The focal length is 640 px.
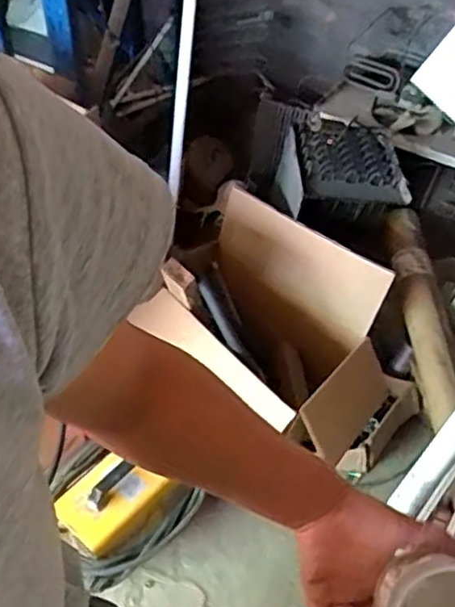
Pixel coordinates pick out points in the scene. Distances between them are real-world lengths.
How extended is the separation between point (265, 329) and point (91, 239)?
1289 mm

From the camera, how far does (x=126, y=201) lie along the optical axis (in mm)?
255

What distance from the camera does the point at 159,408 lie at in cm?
43.8

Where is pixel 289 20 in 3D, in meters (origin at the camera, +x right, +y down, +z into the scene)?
(0.183, -0.828, 1.973)

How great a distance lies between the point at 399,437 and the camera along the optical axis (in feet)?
4.914

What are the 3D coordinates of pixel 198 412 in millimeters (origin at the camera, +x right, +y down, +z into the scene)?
(-20, 76, 436)

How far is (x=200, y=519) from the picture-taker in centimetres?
137.1

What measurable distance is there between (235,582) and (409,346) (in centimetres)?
63.7

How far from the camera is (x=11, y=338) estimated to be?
19.0cm

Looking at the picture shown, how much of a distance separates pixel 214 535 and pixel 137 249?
1.211m

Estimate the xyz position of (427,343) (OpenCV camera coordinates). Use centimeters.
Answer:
(44.1, 9.2, 141.4)

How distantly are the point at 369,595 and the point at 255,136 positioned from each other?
152.1 cm

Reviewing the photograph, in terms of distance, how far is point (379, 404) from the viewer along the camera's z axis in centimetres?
143.9

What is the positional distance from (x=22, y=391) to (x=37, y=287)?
3.3 cm

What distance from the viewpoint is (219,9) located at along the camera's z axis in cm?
200.8

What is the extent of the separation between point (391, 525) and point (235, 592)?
899 millimetres

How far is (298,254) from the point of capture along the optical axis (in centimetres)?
141.3

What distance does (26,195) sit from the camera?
18.8 cm
